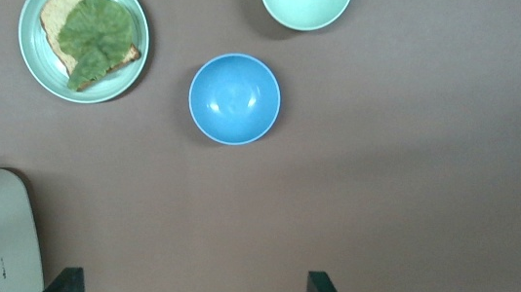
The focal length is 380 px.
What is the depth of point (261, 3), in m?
0.589
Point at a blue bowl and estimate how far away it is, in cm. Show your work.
Location: (235, 99)
Endpoints: (188, 99), (280, 99)
Span in the image = 280 - 188 = 92 px
Actual span ≈ 13.7 cm
Depth = focal length * actual span / span in the image = 380 * 13.7 / 92 = 56.6 cm
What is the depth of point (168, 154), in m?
0.630
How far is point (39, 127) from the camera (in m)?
0.620
